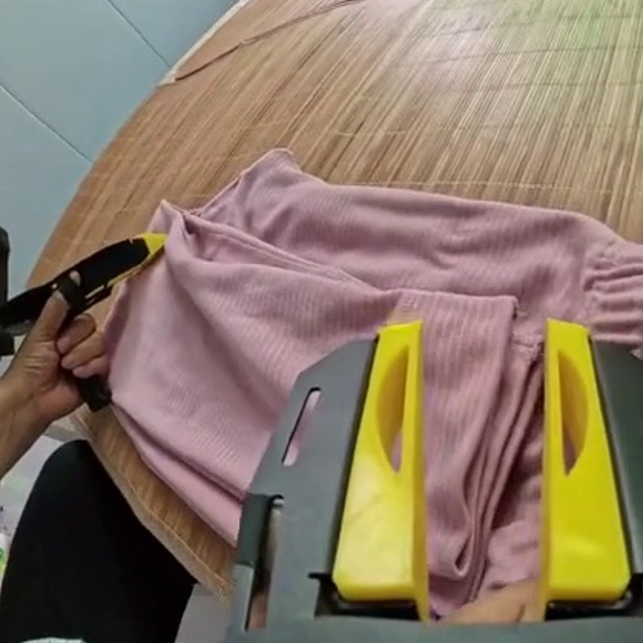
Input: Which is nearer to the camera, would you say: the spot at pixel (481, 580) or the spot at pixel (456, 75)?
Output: spot at pixel (481, 580)
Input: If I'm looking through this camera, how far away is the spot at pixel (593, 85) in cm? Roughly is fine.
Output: 27
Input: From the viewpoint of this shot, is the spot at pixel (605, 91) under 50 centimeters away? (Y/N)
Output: Y
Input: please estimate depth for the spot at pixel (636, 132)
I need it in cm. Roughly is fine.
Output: 23
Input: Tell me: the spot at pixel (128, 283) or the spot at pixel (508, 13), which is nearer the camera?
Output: spot at pixel (508, 13)
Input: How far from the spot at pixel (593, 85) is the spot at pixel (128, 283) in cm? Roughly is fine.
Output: 53
